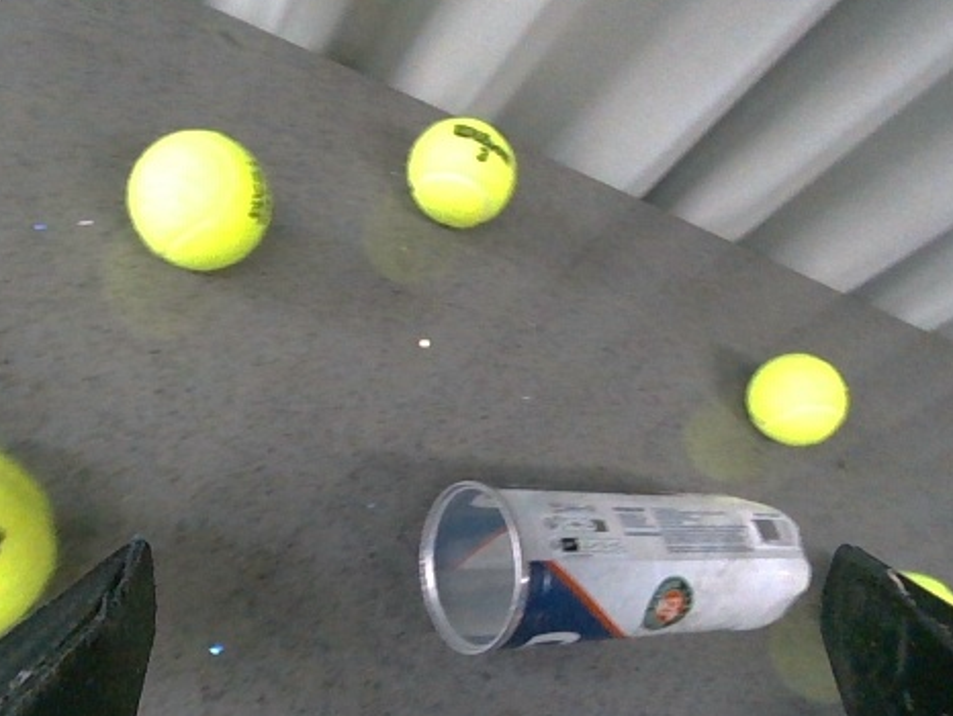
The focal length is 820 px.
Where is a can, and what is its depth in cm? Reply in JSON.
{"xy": [522, 567], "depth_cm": 33.3}
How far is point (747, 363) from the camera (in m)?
0.655
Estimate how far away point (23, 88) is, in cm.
41.6
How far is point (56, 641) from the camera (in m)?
0.079
